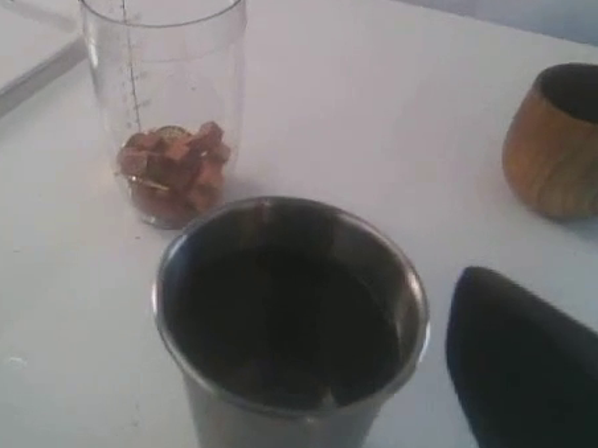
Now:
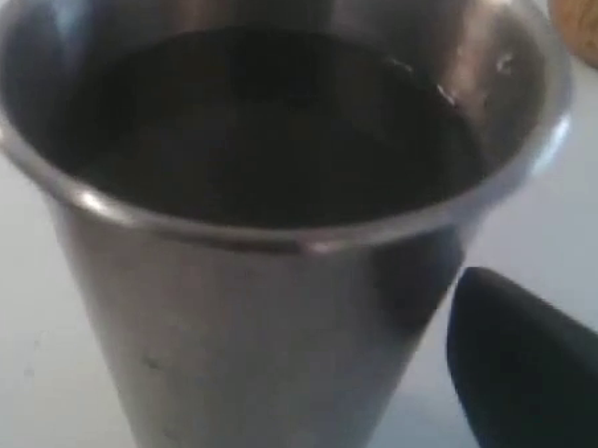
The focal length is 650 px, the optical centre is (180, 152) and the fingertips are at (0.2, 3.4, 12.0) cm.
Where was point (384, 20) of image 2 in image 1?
[360, 265]
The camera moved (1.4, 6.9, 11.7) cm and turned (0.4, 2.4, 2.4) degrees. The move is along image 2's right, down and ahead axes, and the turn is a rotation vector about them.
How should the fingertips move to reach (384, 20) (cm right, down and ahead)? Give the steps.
In image 1: (360, 265)
Lens distortion: small
Without the rotation = (360, 265) rotated by (-0.4, -2.4, -2.4) degrees = (336, 261)
Shift in y = 261 − 20 = 241 px
Pixels from centre = 261 − 152 = 109 px
Depth = (focal length × move down − pixels from centre × move ahead) ÷ shift = (650 × 6.9 − 109 × 11.7) ÷ 241 = (4485 − 1275.3) ÷ 241 = 3209.7 ÷ 241 = 13.3 cm
Right of the camera = (x − centre x) × depth ÷ focal length = (384 − 180) × 13.3 ÷ 650 = 4.2 cm
Down from the camera = (y − centre y) × depth ÷ focal length = (20 − 152) × 13.3 ÷ 650 = -2.7 cm
From the fingertips = (right, down, depth) − fingertips = (4.2, -2.7, 13.3) − (0.2, 3.4, 12.0) = (4.0, -6.1, 1.3) cm
If I closed now, would that point be between the fingertips? no
